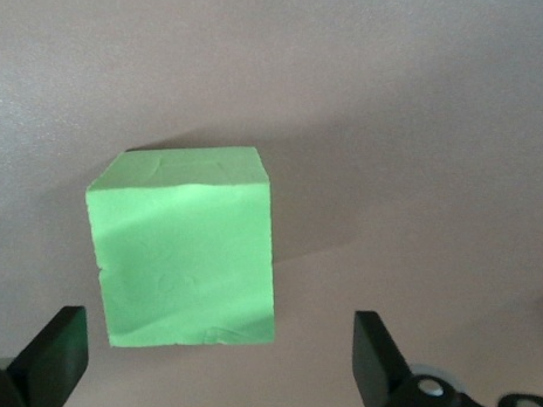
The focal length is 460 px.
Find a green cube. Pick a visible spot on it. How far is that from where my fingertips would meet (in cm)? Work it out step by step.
Where the fingertips would meet: at (220, 334), depth ≈ 16.4 cm
Green cube: at (181, 221), depth ≈ 15.1 cm
Forward = object depth − fingertip depth = 15.1 − 16.4 = -1.3 cm
Right of the fingertips ≈ -1.2 cm
Down from the fingertips ≈ -4.3 cm
Straight-line distance = √(forward² + right² + down²) = √((-1.3)² + (-1.2)² + (-4.3)²) = 4.6 cm
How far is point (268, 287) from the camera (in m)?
0.158
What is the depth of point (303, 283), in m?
0.225
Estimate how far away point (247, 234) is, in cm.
15.3
